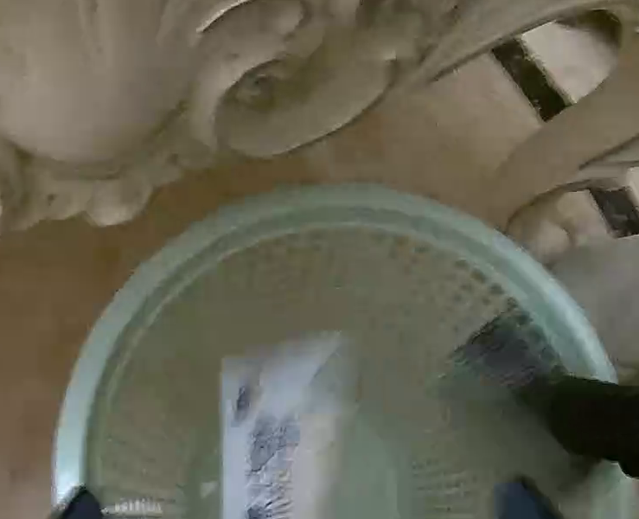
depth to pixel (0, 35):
93 mm.
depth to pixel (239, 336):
288 mm.
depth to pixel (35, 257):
428 mm.
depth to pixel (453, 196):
565 mm.
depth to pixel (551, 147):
380 mm.
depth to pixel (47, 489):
352 mm.
